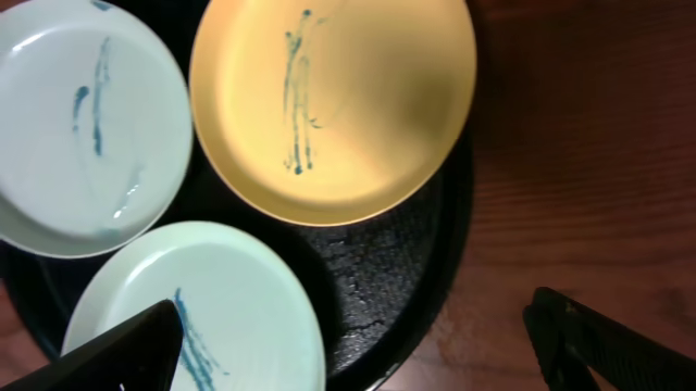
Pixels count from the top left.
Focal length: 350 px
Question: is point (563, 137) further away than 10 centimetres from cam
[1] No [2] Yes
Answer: 2

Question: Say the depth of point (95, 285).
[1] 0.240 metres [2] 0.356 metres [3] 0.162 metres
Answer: 1

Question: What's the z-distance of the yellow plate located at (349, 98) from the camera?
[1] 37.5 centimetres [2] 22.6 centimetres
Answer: 2

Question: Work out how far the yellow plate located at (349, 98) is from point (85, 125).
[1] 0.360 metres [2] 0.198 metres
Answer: 2

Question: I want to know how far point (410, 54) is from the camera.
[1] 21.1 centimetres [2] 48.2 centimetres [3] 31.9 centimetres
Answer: 1

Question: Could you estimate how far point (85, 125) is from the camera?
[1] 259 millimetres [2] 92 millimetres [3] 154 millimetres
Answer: 1

